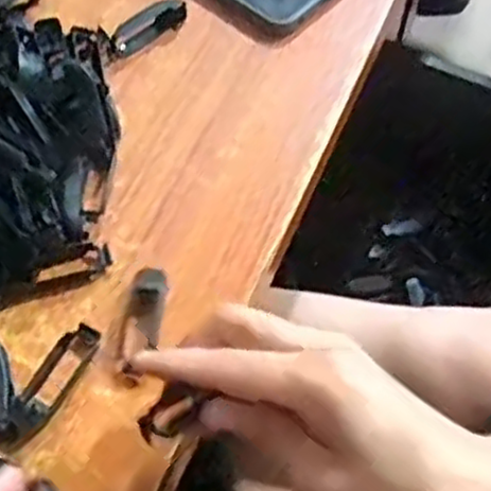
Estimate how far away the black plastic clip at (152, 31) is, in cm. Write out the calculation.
Edges: (110, 48), (186, 5)
True size ≈ 5.3 cm
Size in the image = √((186 − 110)² + (48 − 5)²) = 87 px
Focal length ≈ 770 px
Distance = focal length × true size ÷ size in the image = 770 × 5.3 ÷ 87 = 46.9 cm
